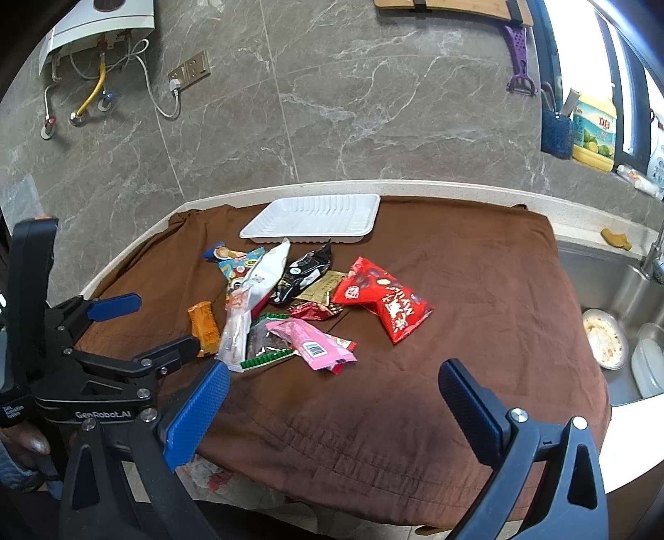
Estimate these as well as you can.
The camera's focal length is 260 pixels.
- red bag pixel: (x=382, y=297)
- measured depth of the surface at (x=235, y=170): 650mm
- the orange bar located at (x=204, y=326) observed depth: 329mm
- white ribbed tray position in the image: (x=311, y=218)
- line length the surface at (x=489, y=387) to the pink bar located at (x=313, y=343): 192mm
